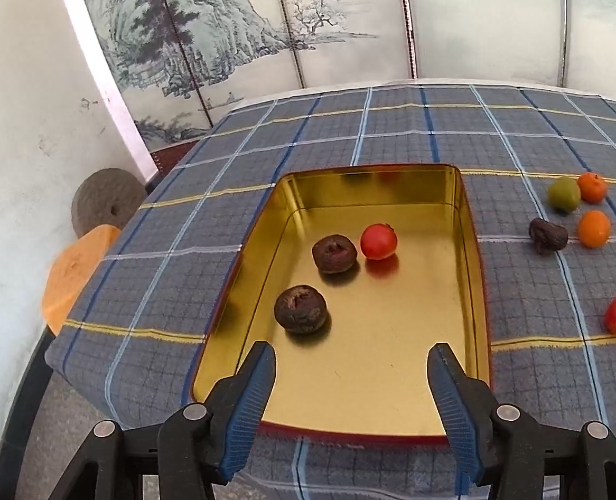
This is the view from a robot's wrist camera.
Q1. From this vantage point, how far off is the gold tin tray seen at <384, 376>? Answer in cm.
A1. I'd estimate 20.5 cm.

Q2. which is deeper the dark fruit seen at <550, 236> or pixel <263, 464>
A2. I'd go with the dark fruit seen at <550, 236>.

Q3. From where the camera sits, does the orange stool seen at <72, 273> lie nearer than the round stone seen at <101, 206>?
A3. yes

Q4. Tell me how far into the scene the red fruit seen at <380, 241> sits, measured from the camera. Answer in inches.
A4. Somewhere near 10.2 in.

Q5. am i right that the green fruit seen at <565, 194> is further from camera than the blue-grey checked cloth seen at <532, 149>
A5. no

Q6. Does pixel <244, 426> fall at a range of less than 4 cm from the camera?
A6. no

